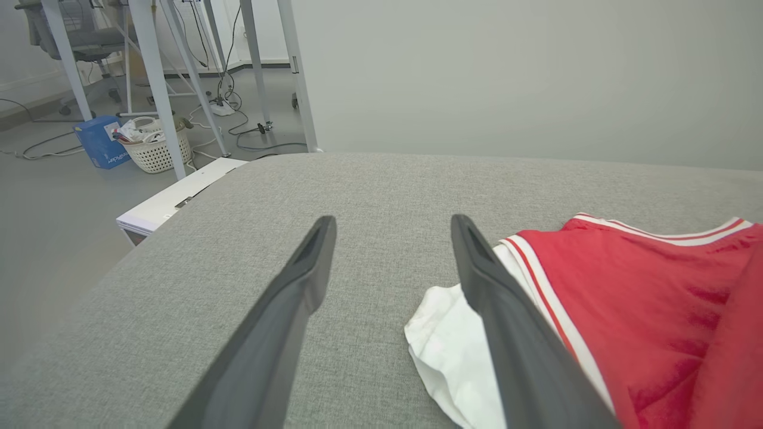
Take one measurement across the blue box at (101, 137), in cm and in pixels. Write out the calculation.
True size ~ 22.1 cm
Opposite edges: (94, 117), (113, 167)
Size in the image = sqrt((113 - 94)**2 + (167 - 117)**2) = 53 px
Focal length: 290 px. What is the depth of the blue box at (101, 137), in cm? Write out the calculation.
Depth = focal length * true size / size in the image = 290 * 22.1 / 53 = 120.9 cm
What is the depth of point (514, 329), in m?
0.06
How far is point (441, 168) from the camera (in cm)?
37.7
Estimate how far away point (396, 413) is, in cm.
16.0
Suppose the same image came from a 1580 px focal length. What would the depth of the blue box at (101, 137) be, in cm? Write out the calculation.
Depth = focal length * true size / size in the image = 1580 * 22.1 / 53 = 658.8 cm
